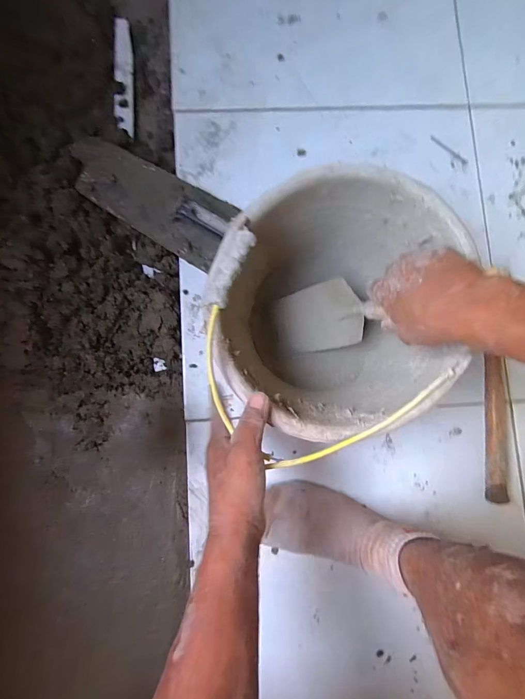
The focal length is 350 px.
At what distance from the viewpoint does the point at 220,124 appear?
581mm

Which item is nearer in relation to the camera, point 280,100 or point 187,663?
point 187,663

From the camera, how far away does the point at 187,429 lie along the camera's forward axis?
518mm

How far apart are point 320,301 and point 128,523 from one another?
420mm

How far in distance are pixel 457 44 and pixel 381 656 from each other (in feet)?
3.256

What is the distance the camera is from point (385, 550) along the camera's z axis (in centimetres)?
40.0

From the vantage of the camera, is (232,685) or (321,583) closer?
(232,685)

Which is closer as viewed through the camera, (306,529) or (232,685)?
(232,685)

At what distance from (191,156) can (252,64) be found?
0.198m

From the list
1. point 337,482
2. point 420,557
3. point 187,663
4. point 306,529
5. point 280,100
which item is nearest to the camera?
point 187,663

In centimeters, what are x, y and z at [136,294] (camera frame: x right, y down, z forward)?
(-19.4, -8.5, 54.3)

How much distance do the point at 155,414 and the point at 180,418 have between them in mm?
39

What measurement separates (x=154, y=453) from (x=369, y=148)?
1.950 feet

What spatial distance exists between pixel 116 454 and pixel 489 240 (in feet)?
2.223

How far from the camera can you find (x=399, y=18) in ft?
2.062

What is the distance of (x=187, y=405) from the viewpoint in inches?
20.65

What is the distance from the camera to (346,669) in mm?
496

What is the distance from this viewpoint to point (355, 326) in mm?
461

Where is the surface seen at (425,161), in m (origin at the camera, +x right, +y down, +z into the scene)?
(0.272, -0.315, 0.591)

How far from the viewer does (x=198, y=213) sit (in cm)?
49.5

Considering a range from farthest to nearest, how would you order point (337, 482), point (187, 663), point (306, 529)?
1. point (337, 482)
2. point (306, 529)
3. point (187, 663)

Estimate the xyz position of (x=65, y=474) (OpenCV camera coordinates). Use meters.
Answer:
(-0.283, 0.180, 0.506)

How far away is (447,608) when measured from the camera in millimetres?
277
